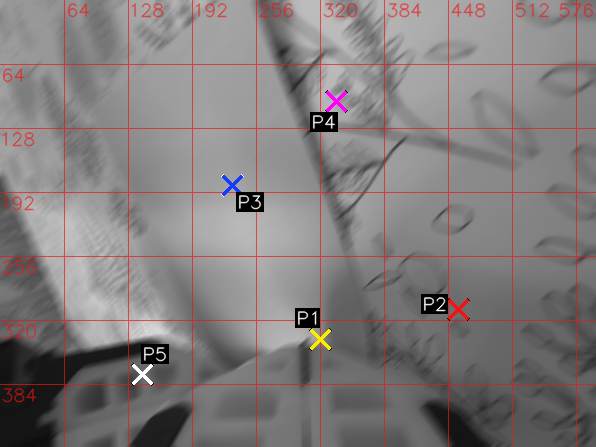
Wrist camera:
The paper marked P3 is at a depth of ten centimetres.
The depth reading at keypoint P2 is seven centimetres.
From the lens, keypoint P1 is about ten centimetres away.
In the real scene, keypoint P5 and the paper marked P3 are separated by eight centimetres, point to point.
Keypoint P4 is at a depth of seven centimetres.
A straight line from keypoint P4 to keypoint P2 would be five centimetres long.
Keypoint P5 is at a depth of thirteen centimetres.
